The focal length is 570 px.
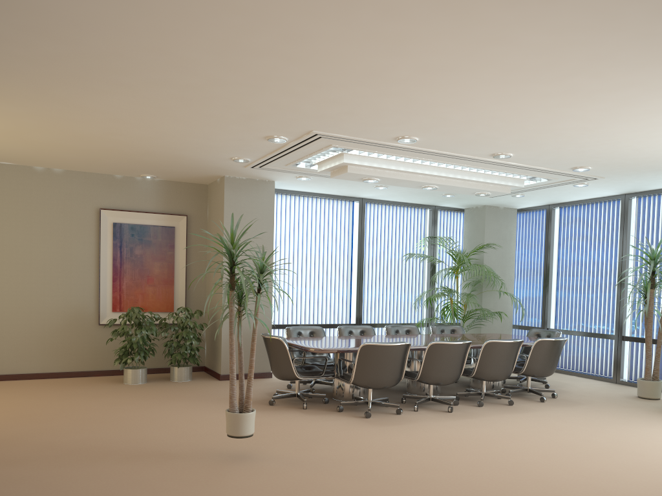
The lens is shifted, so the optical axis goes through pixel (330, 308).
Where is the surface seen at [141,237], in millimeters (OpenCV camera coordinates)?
(-2904, -1085, 8756)

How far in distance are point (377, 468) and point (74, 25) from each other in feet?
12.4

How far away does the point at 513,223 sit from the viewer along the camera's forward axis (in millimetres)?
11013

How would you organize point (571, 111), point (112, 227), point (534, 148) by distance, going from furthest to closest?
point (112, 227), point (534, 148), point (571, 111)

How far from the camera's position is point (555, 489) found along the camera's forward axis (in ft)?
13.9

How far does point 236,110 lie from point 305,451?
123 inches

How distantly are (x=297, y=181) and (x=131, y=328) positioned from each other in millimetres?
3312

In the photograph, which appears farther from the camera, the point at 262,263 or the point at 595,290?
the point at 595,290

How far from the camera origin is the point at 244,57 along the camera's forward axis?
3.96m

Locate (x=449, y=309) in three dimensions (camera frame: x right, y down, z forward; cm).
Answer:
(223, 2, 1074)

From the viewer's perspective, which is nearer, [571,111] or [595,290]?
[571,111]

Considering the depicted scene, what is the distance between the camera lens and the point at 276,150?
22.0ft

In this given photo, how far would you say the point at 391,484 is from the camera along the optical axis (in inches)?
168

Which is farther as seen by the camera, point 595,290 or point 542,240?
point 542,240

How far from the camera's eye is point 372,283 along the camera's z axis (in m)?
10.5

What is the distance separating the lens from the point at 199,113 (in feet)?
17.5

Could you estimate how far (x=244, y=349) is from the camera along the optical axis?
8.66m

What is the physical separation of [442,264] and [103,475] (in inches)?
327

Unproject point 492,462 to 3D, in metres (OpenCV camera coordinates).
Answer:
(1.38, 1.32, 4.86)

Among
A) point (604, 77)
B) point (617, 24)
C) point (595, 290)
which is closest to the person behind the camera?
point (617, 24)

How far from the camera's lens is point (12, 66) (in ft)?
13.9

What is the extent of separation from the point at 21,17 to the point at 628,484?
528cm

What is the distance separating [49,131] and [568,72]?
514 cm
